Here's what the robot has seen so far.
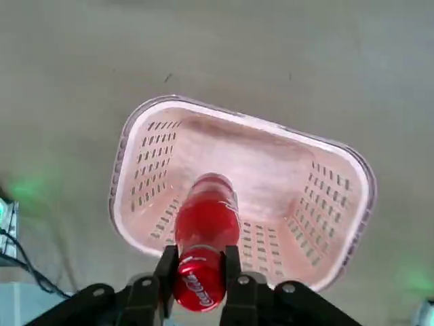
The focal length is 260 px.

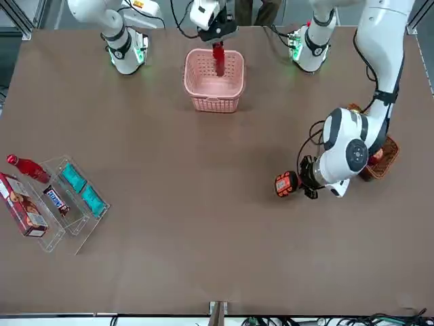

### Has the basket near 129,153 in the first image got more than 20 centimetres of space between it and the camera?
yes

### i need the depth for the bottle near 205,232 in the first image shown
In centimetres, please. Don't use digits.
seventeen centimetres

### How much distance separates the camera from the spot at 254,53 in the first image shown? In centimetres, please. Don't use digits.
forty-three centimetres

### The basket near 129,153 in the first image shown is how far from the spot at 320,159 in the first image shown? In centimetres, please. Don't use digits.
twenty-eight centimetres

